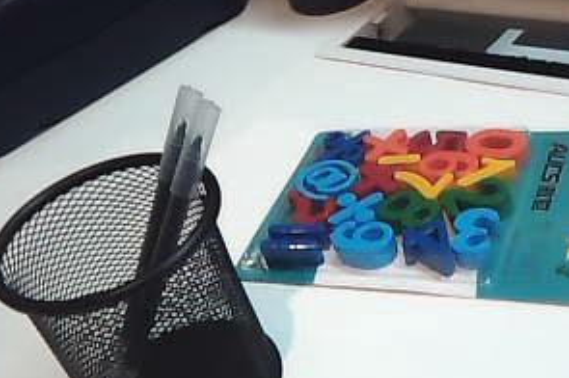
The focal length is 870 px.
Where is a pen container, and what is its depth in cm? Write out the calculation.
Position in the image: (166, 351)
Opposite edges: (66, 371), (224, 251)
Size in pixels = √((224 - 66)² + (371 - 251)²) = 198 px
Actual size ≈ 7.5 cm
Depth = focal length · actual size / size in pixels = 870 · 7.5 / 198 = 33.0 cm
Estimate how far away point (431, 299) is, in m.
0.397
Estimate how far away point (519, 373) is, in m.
0.353
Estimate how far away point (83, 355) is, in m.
0.320
